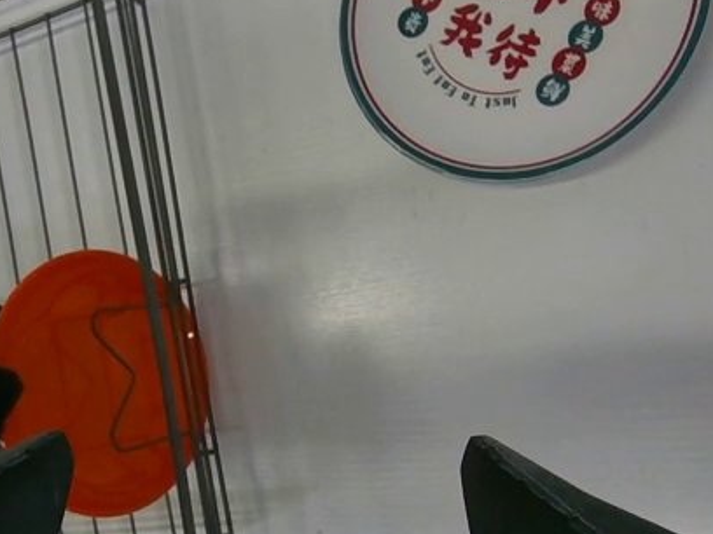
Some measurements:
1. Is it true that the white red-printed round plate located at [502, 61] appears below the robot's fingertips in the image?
no
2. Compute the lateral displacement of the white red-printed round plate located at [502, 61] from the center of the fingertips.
11.8 cm to the right
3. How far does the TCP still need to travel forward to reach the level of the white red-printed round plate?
27.8 cm
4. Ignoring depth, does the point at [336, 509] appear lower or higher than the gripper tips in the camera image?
lower
